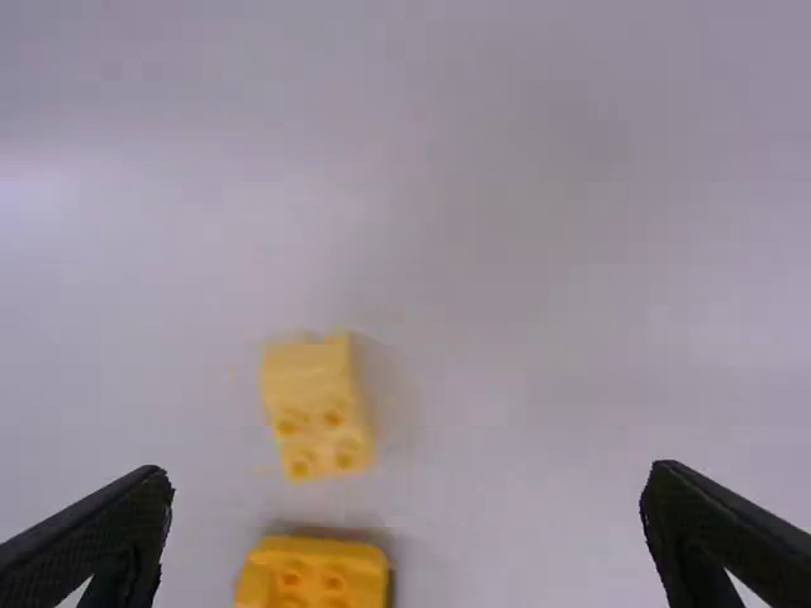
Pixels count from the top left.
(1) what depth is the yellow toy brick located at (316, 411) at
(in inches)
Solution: Close to 6.4 inches.
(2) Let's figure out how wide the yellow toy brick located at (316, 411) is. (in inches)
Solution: Best guess: 1.3 inches.
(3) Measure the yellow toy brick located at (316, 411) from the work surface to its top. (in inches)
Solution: Its top is 0.8 inches up.
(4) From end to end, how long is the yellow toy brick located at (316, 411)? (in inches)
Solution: I'd guess 1.8 inches.
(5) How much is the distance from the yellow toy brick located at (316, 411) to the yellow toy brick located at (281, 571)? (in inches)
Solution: Close to 2.5 inches.
